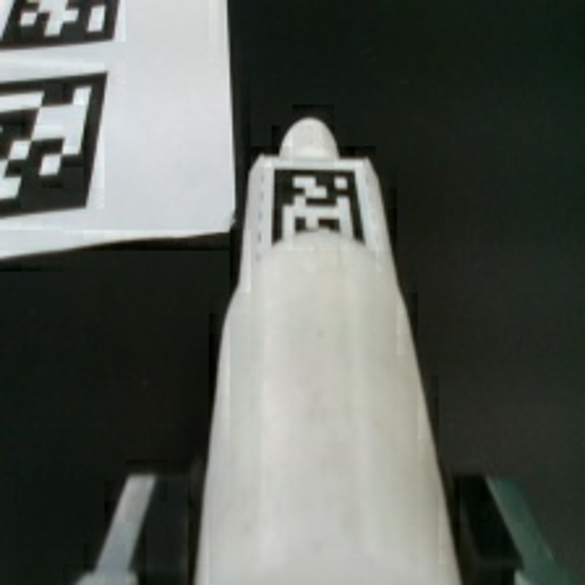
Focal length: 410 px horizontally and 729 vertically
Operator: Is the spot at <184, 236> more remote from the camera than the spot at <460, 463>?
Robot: Yep.
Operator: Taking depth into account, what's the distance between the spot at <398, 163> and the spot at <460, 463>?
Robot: Straight line: 6.9 centimetres.
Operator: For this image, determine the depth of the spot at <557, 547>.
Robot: I'd say 9.8 centimetres.
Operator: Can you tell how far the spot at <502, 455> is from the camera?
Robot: It's 10.7 centimetres away.
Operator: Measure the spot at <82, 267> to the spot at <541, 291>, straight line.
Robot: Roughly 14.3 centimetres in a straight line.
